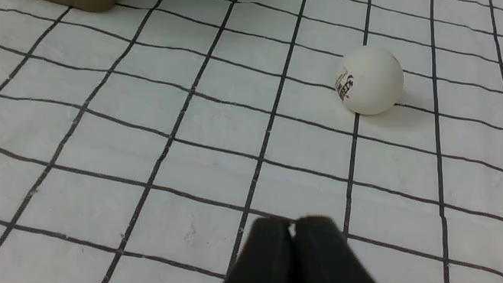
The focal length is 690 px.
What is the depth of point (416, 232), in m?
0.335
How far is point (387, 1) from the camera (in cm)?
53.0
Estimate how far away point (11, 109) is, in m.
0.355
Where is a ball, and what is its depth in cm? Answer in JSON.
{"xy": [368, 86], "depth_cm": 39.8}
